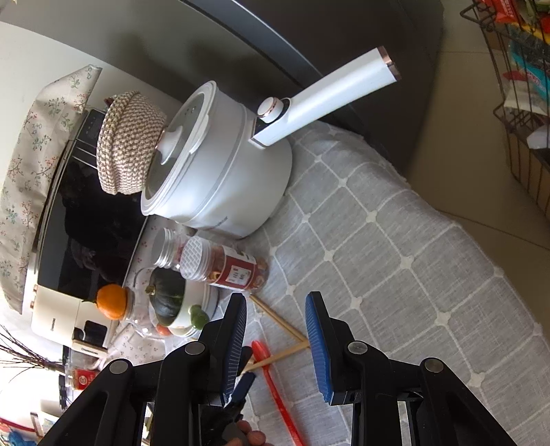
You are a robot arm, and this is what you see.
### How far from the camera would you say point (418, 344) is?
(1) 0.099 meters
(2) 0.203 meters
(2) 0.203 meters

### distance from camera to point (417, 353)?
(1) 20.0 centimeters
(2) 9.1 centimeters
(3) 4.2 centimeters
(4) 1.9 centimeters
(1) 20.0 centimeters

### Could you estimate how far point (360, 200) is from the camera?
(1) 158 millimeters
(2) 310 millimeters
(2) 310 millimeters

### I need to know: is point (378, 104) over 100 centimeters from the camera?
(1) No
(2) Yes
(1) No

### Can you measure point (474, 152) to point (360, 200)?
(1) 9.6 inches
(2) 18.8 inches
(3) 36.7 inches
(2) 18.8 inches

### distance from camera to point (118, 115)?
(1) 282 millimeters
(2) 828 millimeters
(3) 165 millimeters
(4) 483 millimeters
(1) 282 millimeters

